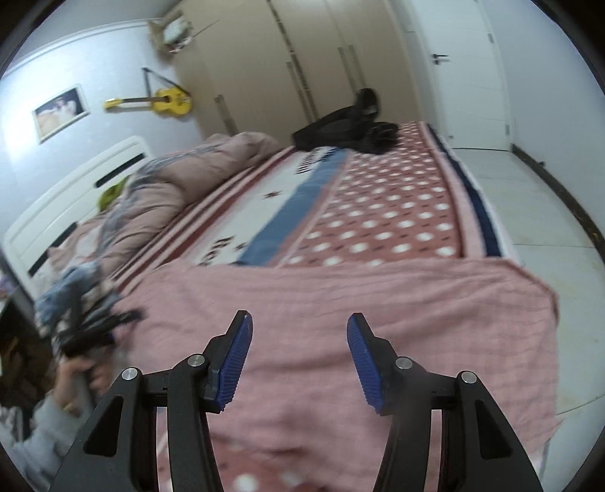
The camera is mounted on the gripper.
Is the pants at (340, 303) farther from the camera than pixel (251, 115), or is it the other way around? Pixel (251, 115)
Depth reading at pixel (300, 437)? 13.9 cm
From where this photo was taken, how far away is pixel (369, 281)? 22.8 cm
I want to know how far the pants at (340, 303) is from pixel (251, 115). 214.3 cm
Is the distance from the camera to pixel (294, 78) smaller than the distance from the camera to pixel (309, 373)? No
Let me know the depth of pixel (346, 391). 15.4 cm
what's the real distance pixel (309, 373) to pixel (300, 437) 5.6 cm
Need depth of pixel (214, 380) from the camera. 7.0 cm
